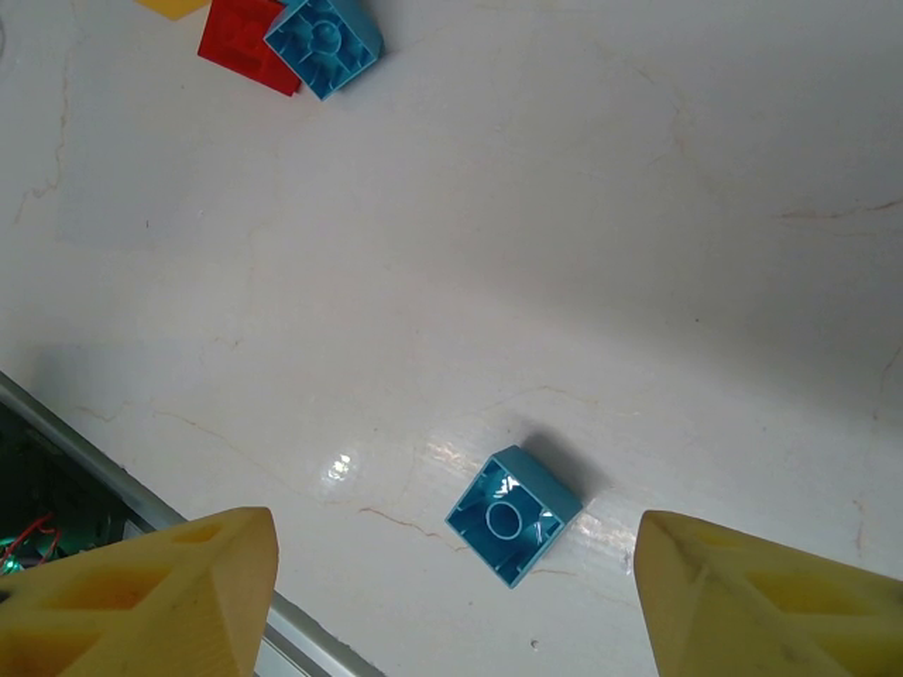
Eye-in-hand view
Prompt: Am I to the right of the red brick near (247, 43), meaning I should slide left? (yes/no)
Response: Yes.

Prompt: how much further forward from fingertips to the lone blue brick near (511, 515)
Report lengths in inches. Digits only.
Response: 2.7

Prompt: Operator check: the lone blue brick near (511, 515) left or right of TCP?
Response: right

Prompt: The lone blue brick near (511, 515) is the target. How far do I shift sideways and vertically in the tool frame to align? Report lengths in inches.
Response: 0.7 right and 2.5 down

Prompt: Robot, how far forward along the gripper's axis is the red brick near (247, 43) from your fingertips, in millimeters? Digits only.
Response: 203

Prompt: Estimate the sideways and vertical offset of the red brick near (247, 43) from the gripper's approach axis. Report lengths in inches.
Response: 3.6 left and 3.1 up

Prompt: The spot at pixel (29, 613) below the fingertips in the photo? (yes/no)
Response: Yes.

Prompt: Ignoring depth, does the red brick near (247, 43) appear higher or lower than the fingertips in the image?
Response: Higher.

